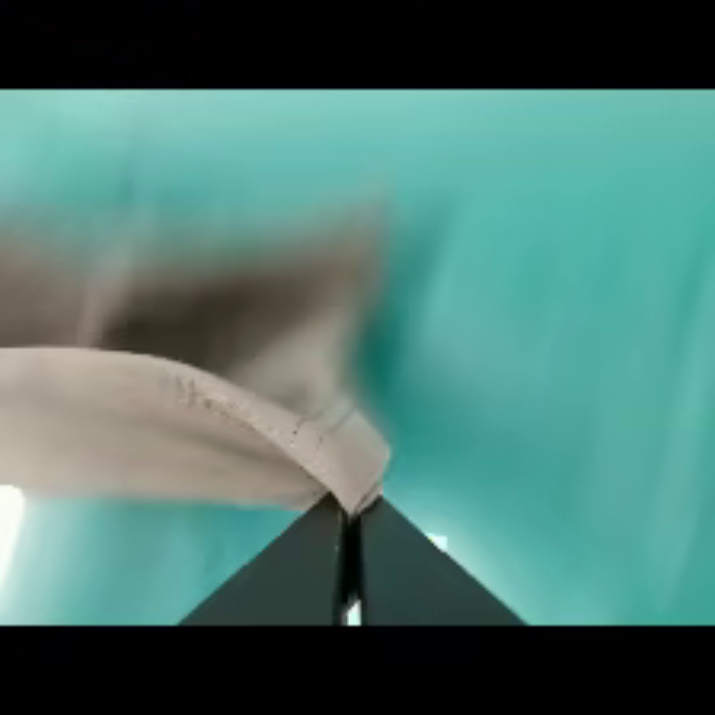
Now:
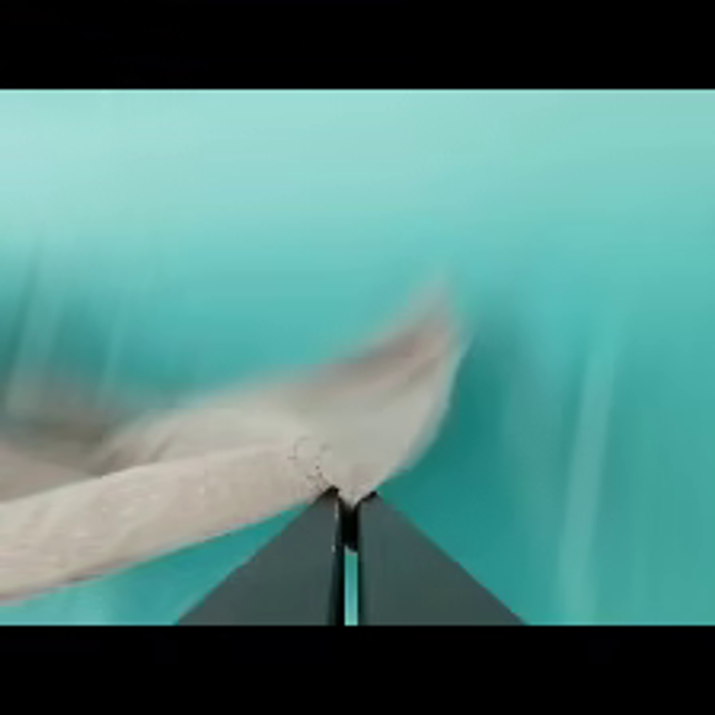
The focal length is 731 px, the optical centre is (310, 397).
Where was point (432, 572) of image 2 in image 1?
on the gripper
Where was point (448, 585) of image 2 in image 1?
on the gripper
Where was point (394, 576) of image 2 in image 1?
on the gripper
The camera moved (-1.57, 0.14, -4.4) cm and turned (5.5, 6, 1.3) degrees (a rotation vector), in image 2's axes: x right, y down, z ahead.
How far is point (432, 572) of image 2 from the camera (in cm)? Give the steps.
Same point in image 1: it moves with the camera, so can't triangulate
Depth by eye: about 12.3 cm
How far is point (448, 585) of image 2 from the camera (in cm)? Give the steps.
Same point in image 1: it moves with the camera, so can't triangulate
Depth by eye: about 11.8 cm
